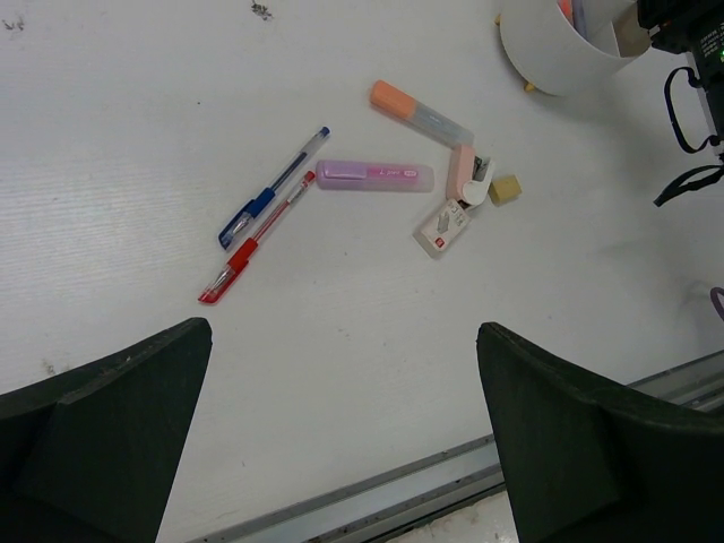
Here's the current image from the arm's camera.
A tight bounding box around the orange marker near (x=421, y=112) must grow to also include the red pen near (x=257, y=240). Which side edge has to be pushed outward, the right or left one?
1: left
2: right
1

Which direction should the tan block near (x=503, y=189) be nudged, left or right, to bring it sideways toward the red pen near (x=257, y=240) in the picture?
1: left
2: right
1

Placing cropped thumbnails of the blue pen near (x=274, y=189) and the tan block near (x=503, y=189) side by side in their original left-to-right order, which would be at the right end, the blue pen near (x=274, y=189) or the tan block near (x=503, y=189)?
1: the tan block
2: the blue pen
1

